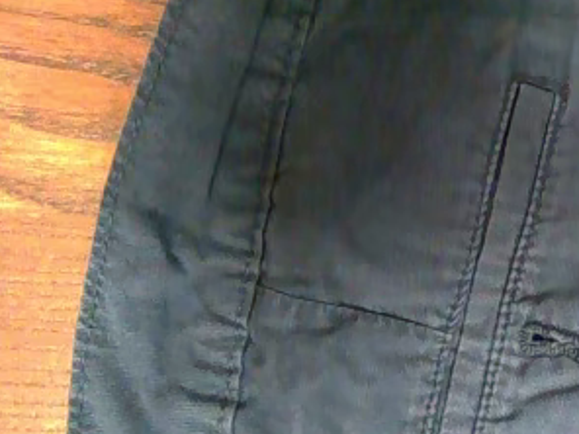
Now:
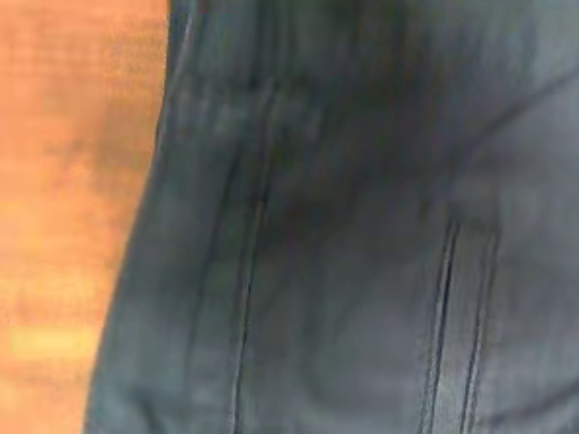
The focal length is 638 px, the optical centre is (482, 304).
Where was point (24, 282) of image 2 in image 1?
[30, 82]
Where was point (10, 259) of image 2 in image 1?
[15, 53]
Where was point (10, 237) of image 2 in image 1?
[15, 27]
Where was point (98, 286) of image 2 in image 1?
[115, 98]
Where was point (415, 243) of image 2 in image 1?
[474, 91]
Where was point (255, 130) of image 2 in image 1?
out of view
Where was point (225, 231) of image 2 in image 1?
[263, 50]
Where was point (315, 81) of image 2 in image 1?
out of view
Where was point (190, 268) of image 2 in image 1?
[220, 89]
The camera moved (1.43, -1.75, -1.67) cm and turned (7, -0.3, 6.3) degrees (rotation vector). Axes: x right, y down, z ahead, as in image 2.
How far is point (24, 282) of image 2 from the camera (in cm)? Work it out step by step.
In image 1: (30, 82)
Lens distortion: too large to triangulate
Depth ≈ 18.2 cm
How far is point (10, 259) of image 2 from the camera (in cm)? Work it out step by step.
In image 1: (15, 53)
Lens distortion: too large to triangulate
Depth ≈ 18.2 cm
